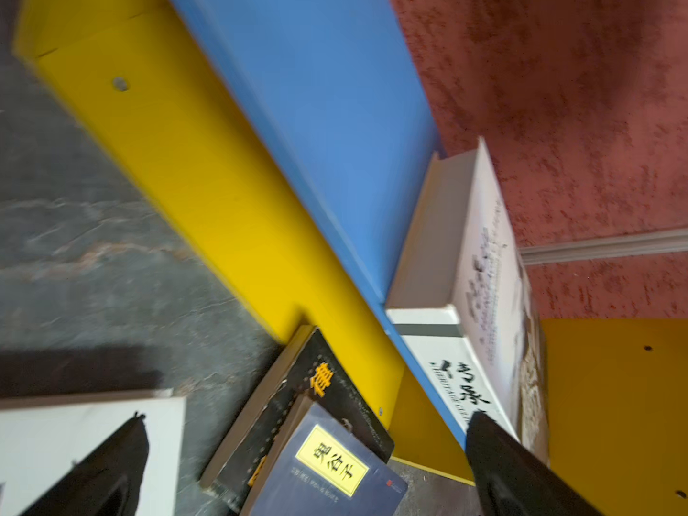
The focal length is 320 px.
Question: Can you measure the point at (233, 440) to the point at (25, 501)? In centimetres, please.
Answer: 13.1 centimeters

Question: Give the depth of the point at (387, 416) relative to the camera. In centimetres, please.
Answer: 44.3 centimeters

Question: How far into the scene is the point at (25, 501), counting from the camera? In centimetres, please.
Answer: 14.5 centimeters

Question: I'm trying to tell which is farther from the camera, the point at (329, 347) or the point at (233, 440).
Answer: The point at (329, 347)

Question: How much more distant from the viewpoint is the point at (684, 213) than the point at (297, 73)? In centimetres, please.
Answer: 50.2 centimeters

Question: From the viewpoint of this shot, is the point at (623, 60) under 80 centimeters away? Answer yes or no.
Answer: Yes

Question: In three-dimensional space, how far apart are the point at (329, 347) and the point at (297, 73)? In centimetres, please.
Answer: 24.1 centimeters

